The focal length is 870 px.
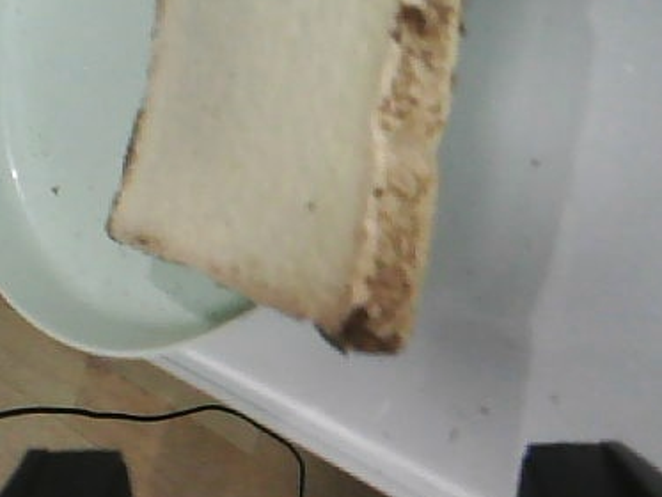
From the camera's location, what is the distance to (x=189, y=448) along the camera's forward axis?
4.381 feet

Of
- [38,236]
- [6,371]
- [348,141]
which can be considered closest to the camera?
[348,141]

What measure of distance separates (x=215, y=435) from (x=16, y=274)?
1.07 meters

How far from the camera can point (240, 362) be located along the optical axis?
232 mm

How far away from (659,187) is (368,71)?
0.06m

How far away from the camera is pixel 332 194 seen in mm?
164

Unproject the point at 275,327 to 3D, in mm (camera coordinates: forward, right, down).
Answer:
(227, -14, 21)

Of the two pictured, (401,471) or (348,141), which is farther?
(401,471)

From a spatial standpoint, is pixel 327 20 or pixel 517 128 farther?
pixel 517 128

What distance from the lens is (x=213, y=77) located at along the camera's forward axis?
0.655ft

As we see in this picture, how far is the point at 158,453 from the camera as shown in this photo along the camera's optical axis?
4.506ft

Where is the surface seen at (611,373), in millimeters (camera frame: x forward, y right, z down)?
(179, 57, 25)

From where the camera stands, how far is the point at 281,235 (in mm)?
173

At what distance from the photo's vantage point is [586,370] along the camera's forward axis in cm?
18.2

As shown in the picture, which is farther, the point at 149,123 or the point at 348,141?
the point at 149,123

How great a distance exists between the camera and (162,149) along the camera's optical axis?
0.702 feet

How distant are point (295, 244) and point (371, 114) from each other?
0.03 meters

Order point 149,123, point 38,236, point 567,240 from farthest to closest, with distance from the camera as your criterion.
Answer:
point 38,236
point 149,123
point 567,240

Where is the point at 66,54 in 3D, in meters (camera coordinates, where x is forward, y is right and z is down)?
(0.280, -0.085, -0.062)

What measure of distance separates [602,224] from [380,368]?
0.06 m

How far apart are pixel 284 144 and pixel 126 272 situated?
9.6cm

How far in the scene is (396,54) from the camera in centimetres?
15.8

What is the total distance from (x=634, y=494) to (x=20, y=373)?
5.325 feet
